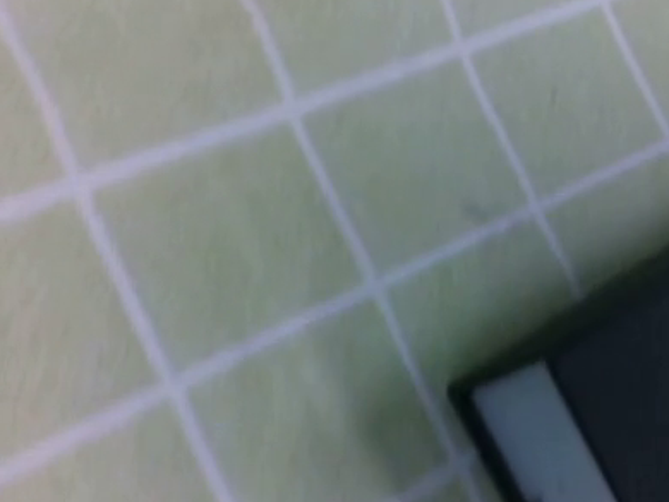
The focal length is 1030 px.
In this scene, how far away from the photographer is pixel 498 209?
232 millimetres

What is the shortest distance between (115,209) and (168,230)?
0.035 ft

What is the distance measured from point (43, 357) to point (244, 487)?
1.73 inches

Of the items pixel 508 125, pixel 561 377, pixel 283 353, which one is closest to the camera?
pixel 561 377

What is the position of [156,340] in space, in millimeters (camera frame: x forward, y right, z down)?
(200, -34, 17)

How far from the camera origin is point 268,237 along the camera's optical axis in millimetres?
215

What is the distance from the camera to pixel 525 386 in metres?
0.187

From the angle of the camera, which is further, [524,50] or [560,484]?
[524,50]

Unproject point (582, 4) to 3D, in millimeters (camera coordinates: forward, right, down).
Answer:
(260, 62, -61)

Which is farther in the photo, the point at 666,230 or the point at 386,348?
the point at 666,230

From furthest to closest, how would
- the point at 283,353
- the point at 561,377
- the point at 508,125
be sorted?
1. the point at 508,125
2. the point at 283,353
3. the point at 561,377

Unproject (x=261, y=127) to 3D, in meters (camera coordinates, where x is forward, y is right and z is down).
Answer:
(0.222, -0.015, -0.026)

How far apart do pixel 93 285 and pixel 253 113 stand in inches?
2.00

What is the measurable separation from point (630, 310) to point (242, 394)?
0.076m

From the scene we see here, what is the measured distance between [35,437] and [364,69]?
4.10 inches

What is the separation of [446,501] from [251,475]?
0.137 feet

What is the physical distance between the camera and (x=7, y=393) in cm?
18.7

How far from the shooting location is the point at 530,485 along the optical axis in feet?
0.659

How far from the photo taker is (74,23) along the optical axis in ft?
0.706

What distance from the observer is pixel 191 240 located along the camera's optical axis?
0.209 meters

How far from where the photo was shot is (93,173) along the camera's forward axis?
8.11 inches

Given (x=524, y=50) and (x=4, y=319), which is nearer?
(x=4, y=319)

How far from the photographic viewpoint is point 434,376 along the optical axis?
21.7cm
